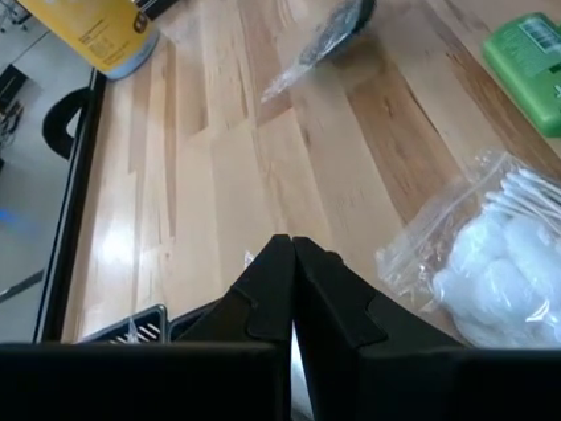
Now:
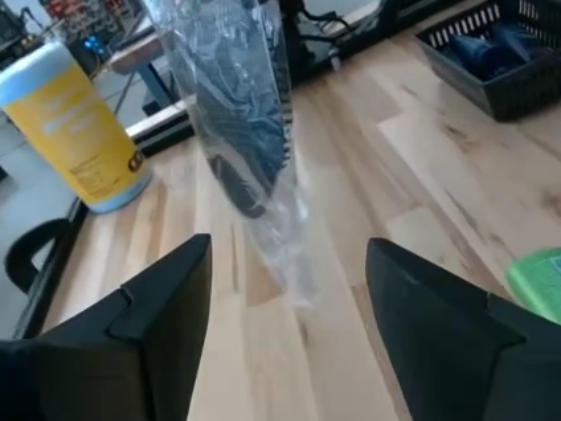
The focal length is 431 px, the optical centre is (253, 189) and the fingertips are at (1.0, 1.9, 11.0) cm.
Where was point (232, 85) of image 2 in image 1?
out of view
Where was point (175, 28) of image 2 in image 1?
out of view
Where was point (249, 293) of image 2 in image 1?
[257, 115]
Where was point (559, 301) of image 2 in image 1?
[520, 59]
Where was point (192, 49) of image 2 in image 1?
out of view
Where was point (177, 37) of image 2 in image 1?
out of view
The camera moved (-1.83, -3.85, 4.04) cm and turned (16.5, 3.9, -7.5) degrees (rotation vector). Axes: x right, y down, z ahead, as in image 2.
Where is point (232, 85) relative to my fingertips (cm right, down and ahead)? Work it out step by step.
In image 1: out of view, so can't triangulate
Depth by eye ≈ 16.4 cm
Right of the camera = (x - centre x) * depth / focal length = (232 - 253) * 16.4 / 431 = -0.8 cm
Down from the camera = (y - centre y) * depth / focal length = (85 - 189) * 16.4 / 431 = -4.0 cm
Offset = (right, down, depth) - fingertips = (-0.8, -4.0, 16.4) - (1.0, 1.9, 11.0) = (-1.8, -5.9, 5.4) cm
If I closed now, would that point be between the fingertips? no
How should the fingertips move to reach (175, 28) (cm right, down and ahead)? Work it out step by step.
In image 1: out of view, so can't triangulate
Depth by eye ≈ 15.5 cm
Right of the camera = (x - centre x) * depth / focal length = (175 - 253) * 15.5 / 431 = -2.8 cm
Down from the camera = (y - centre y) * depth / focal length = (28 - 189) * 15.5 / 431 = -5.8 cm
Offset = (right, down, depth) - fingertips = (-2.8, -5.8, 15.5) - (1.0, 1.9, 11.0) = (-3.8, -7.7, 4.5) cm
If I closed now, would that point be between the fingertips? no
